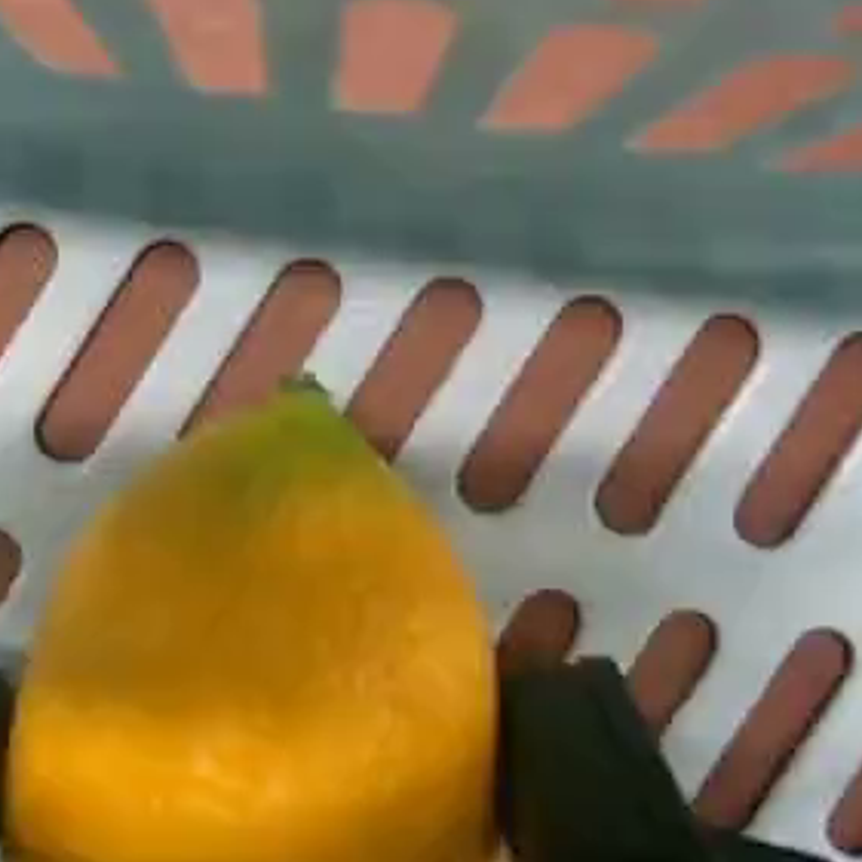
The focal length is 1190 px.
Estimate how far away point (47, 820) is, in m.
0.116
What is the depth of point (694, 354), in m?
0.184
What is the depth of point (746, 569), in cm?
18.5
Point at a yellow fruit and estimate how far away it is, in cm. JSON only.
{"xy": [250, 842], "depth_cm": 11.0}
